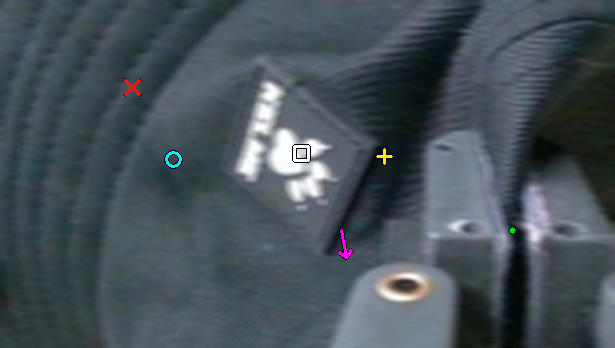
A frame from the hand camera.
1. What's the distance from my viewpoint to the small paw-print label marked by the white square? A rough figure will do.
around 0.13 metres
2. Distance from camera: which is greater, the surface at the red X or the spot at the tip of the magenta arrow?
the surface at the red X
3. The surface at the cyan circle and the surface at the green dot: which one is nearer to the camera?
the surface at the green dot
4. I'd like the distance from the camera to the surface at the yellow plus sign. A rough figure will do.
around 0.12 metres
